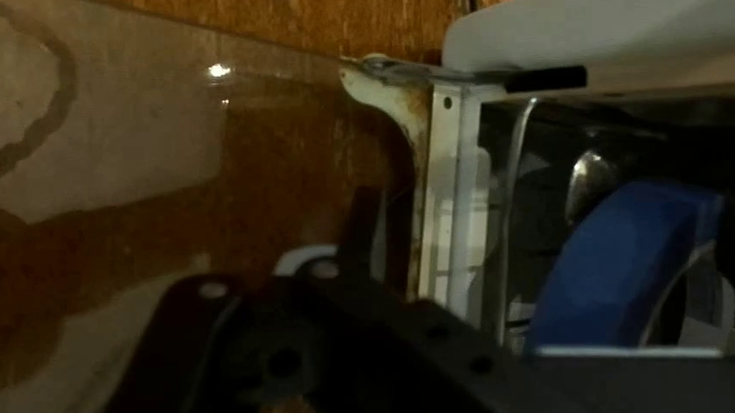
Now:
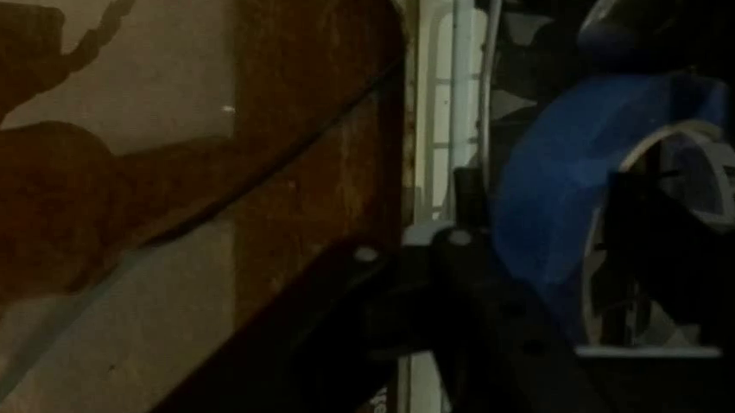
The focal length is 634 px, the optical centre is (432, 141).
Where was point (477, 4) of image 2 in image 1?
[480, 143]
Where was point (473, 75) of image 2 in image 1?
[476, 207]
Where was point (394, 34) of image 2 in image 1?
[404, 166]
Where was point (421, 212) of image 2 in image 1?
hidden
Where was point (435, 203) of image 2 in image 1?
hidden
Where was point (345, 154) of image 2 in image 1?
hidden
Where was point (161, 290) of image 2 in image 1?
out of view
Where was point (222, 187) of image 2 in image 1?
hidden
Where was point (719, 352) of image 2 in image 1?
on the gripper
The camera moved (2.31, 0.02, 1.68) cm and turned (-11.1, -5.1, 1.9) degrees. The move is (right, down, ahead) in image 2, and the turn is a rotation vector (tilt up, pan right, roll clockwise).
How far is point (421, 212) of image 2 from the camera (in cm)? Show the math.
Match in image 1: hidden, so can't triangulate
Depth ≈ 20.4 cm
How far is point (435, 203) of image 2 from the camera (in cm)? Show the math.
Match in image 1: hidden, so can't triangulate
Depth ≈ 20.4 cm
